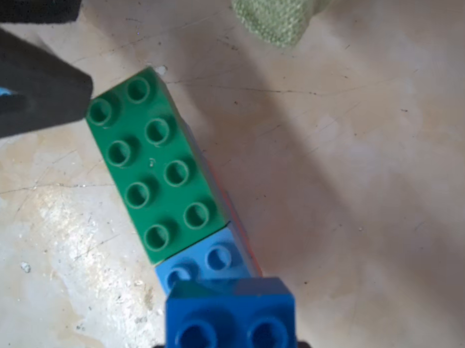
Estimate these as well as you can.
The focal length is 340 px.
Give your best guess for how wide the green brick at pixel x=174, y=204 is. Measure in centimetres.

Looks like 3.4 centimetres.

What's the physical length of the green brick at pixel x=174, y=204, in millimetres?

Looks like 65 millimetres.

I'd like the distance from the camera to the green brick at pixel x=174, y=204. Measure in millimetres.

Somewhere near 130 millimetres.

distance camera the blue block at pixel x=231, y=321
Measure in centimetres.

I'd estimate 8.5 centimetres.

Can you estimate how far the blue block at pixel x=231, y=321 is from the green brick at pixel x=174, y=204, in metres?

Around 0.055 metres.

